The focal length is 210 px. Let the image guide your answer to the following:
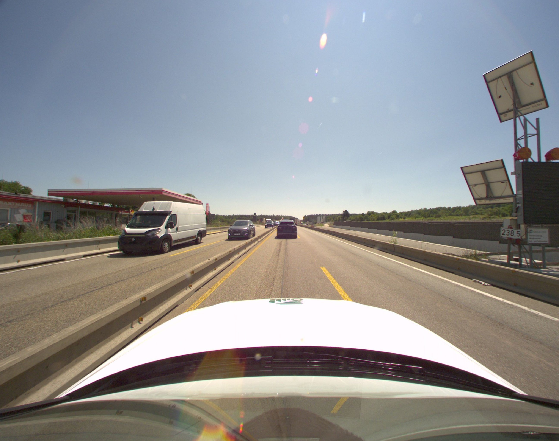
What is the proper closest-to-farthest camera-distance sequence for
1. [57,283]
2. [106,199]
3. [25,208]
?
[57,283], [25,208], [106,199]

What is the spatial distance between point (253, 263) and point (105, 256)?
7.18 meters

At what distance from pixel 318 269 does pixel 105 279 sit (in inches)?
233

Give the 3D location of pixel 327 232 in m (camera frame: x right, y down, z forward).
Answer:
(5.61, 1.66, 26.32)

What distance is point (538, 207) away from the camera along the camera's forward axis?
556 cm

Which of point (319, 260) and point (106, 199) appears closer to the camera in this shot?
point (319, 260)

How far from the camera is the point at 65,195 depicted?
88.1 feet

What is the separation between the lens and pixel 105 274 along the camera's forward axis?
6.15m

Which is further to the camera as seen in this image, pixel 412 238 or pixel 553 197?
pixel 412 238

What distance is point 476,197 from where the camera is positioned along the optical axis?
7.81 metres

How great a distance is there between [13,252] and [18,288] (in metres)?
3.48

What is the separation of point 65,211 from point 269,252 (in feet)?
112

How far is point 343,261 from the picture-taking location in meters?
7.73

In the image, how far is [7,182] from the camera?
4841 centimetres

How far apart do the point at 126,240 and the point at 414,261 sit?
12.9m

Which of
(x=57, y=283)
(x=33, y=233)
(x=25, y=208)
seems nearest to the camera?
(x=57, y=283)

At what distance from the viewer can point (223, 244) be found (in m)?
13.9

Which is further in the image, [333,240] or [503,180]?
[333,240]

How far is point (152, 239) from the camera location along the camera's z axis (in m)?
9.94

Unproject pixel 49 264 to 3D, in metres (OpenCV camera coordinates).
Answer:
(-8.61, 1.64, 7.70)

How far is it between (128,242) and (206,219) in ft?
19.7

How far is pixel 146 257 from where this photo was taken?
913 cm

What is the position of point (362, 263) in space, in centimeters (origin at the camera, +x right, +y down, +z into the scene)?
(278, 153, 734)
